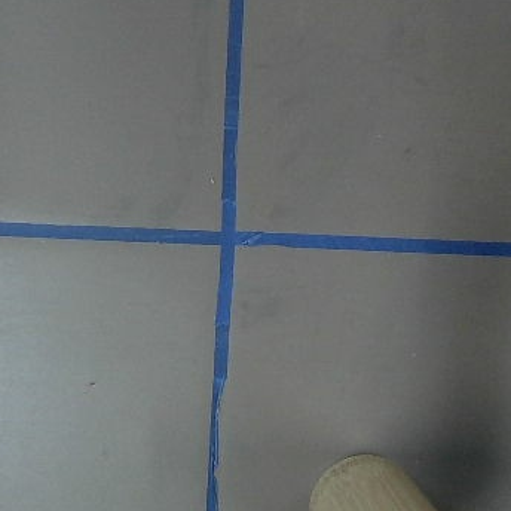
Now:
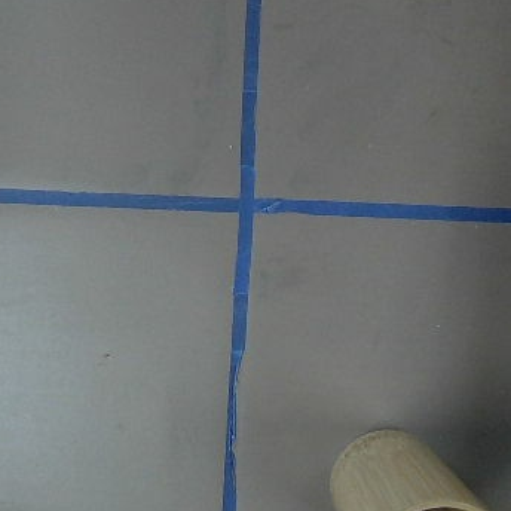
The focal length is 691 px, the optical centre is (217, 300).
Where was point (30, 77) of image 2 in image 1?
[16, 114]
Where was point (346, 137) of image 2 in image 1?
[324, 172]
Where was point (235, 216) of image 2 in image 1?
[217, 248]
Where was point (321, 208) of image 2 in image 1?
[300, 241]
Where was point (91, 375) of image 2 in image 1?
[76, 402]
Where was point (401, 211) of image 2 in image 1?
[378, 244]
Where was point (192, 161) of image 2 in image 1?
[175, 195]
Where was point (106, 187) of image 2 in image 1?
[91, 221]
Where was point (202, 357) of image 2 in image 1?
[185, 385]
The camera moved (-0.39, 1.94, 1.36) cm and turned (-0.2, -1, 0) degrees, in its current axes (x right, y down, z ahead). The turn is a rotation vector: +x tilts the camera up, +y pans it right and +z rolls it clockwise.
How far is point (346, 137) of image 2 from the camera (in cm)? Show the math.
Match in image 1: (324, 172)
Lens distortion: small
Without the rotation = (324, 172) rotated by (0.2, 1, 0) degrees = (336, 169)
Shift in y = 169 - 137 = 32 px
Pixels from centre = 169 - 300 = -131 px
Depth = (focal length * move down - pixels from centre * move ahead) / shift = (691 * 1.94 - (-131) * 1.36) / 32 = (1340.54 - (-178.16)) / 32 = 1518.7 / 32 = 47.5 cm
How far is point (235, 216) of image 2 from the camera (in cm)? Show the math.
Match in image 1: (217, 248)
Lens distortion: small
Without the rotation = (217, 248) rotated by (0.2, 1, 0) degrees = (229, 246)
Shift in y = 246 - 216 = 30 px
Pixels from centre = 246 - 300 = -54 px
Depth = (focal length * move down - pixels from centre * move ahead) / shift = (691 * 1.94 - (-54) * 1.36) / 30 = (1340.54 - (-73.44)) / 30 = 1413.98 / 30 = 47.1 cm
